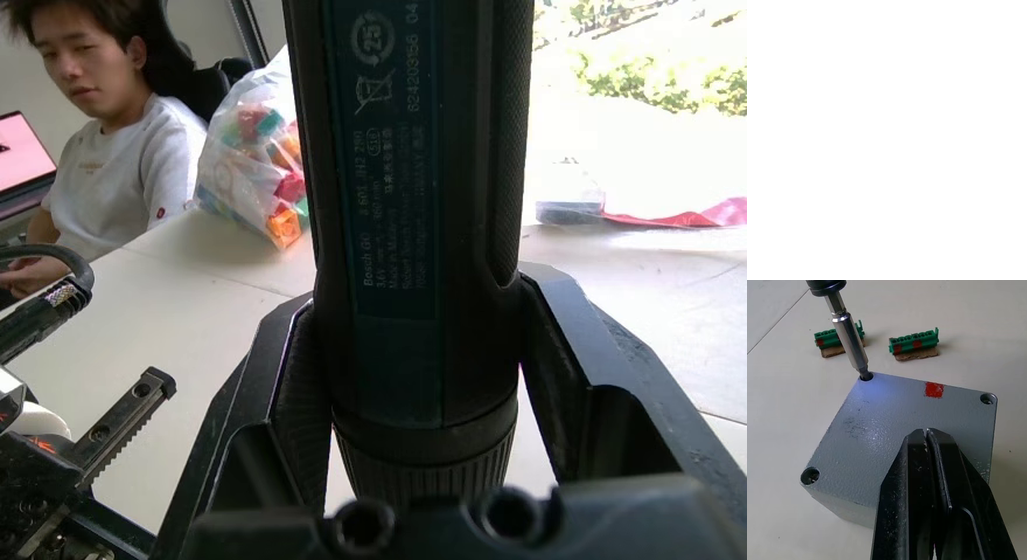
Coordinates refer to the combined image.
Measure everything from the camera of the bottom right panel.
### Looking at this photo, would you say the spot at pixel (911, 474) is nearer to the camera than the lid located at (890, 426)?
yep

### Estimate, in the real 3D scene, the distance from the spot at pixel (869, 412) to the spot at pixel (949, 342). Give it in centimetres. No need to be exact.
15 cm

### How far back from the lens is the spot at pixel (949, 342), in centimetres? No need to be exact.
22 cm

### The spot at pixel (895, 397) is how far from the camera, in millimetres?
119 mm

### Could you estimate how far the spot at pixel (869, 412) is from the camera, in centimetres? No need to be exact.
12 cm

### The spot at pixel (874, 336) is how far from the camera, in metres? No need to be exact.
0.24 m

